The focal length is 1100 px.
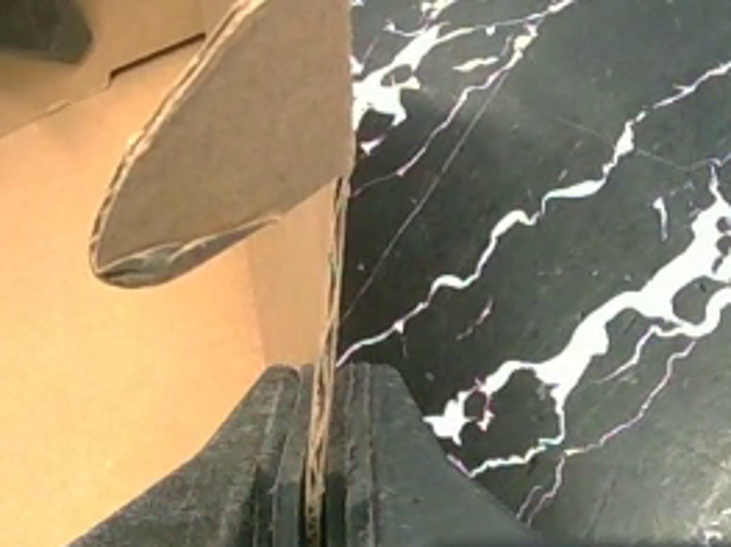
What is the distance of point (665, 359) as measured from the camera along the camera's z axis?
0.255 meters

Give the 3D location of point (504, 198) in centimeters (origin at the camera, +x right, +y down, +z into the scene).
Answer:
(3.6, -2.0, 28.4)

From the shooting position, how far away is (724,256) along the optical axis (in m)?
0.260

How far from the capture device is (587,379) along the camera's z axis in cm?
25.9

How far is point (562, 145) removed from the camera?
28.5 cm

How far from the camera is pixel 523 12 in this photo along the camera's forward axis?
30.5cm

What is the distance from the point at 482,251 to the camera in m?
0.281

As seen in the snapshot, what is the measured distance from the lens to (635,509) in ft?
0.802

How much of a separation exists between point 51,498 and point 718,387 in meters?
0.167

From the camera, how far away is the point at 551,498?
0.251m

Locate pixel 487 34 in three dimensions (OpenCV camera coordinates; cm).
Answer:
(3.4, -6.7, 30.5)

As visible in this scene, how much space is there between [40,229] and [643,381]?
0.177 meters

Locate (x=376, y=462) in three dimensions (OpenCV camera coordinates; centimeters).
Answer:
(0.1, 1.8, 10.6)

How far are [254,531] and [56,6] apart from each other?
23.9cm

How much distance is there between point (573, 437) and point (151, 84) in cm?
16.6

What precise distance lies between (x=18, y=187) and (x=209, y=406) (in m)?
0.103

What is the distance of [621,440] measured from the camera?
0.251m

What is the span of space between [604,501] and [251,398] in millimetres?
140
